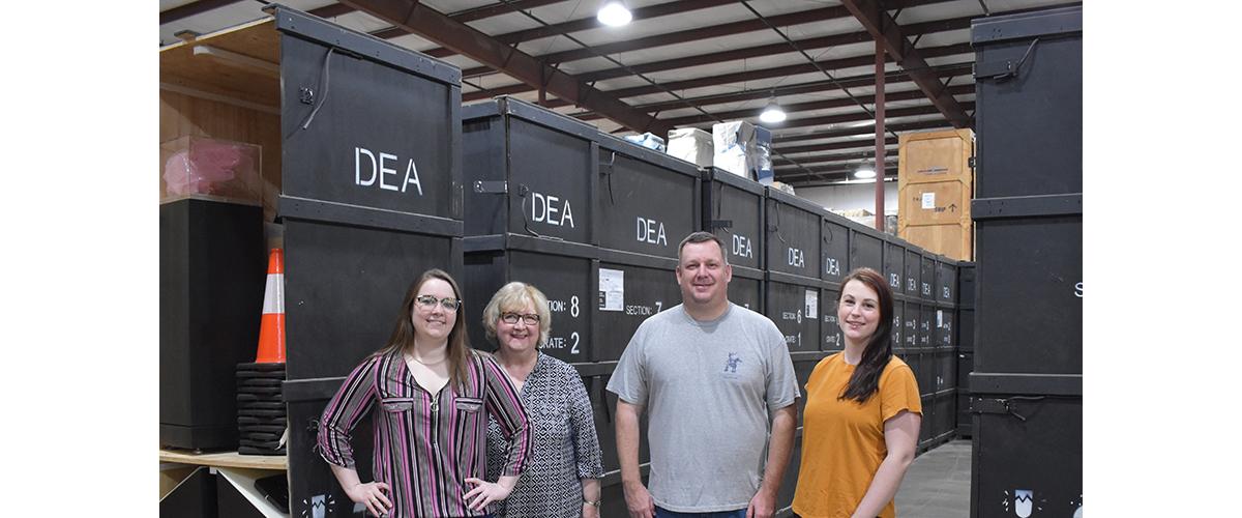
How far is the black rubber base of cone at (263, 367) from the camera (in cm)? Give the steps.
Edges: (237, 367), (285, 368)
True size ~ 18.2 cm
Apparent size = sqrt((285 - 237)**2 + (368 - 367)**2) = 48 px
Focal length ~ 930 px
Distance = focal length * true size / apparent size = 930 * 18.2 / 48 = 352.6 cm
